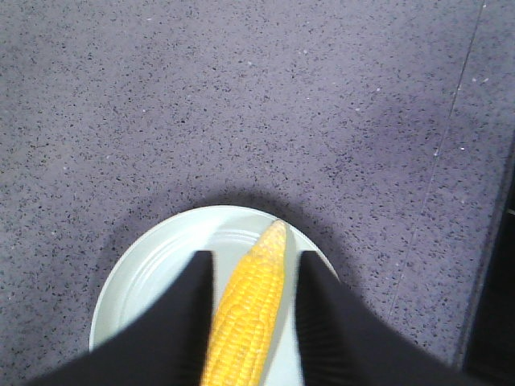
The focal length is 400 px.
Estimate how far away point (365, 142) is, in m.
0.350
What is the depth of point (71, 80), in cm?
38.5
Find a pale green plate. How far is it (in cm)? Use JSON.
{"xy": [154, 274], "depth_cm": 32.6}
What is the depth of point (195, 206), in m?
0.345
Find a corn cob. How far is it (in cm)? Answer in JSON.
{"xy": [251, 309], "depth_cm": 28.1}
